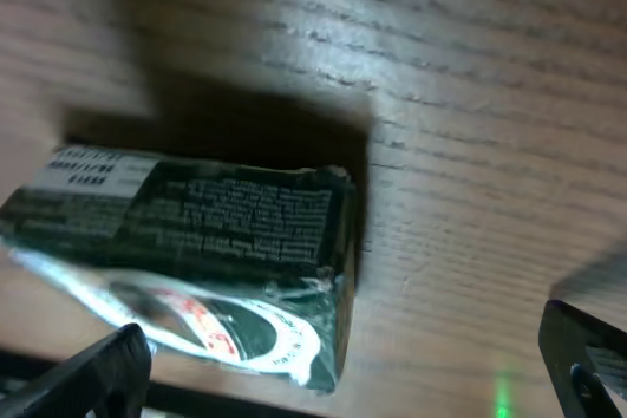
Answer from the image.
- true width of the packet located at (194,259): 2.4 inches.
- camera range to the packet located at (194,259): 2.5 inches.
